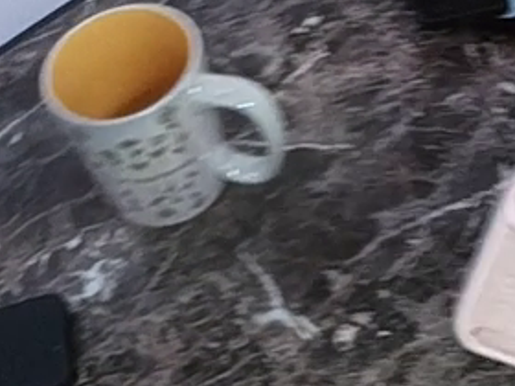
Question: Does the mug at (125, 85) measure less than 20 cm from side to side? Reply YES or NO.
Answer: YES

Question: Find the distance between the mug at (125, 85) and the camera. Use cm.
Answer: 38.6 cm

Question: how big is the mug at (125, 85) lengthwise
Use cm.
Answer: 13.4 cm

